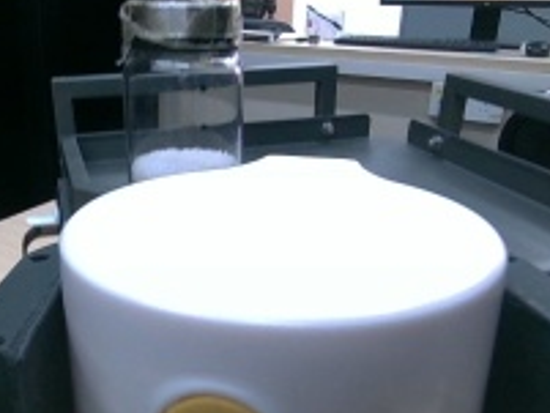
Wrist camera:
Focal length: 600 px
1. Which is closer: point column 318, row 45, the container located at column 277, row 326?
container located at column 277, row 326
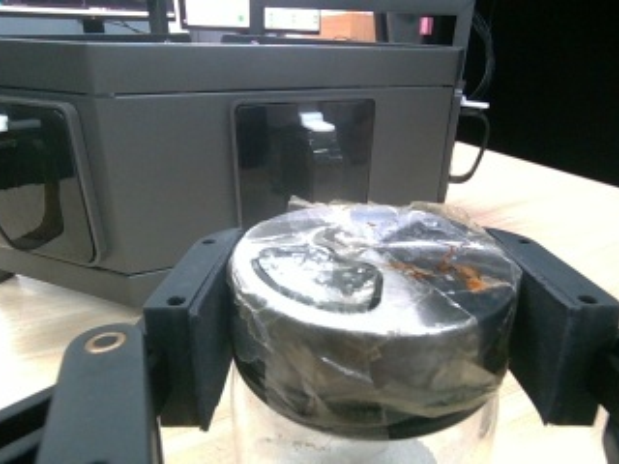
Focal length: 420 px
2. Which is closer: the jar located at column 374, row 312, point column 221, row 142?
jar located at column 374, row 312
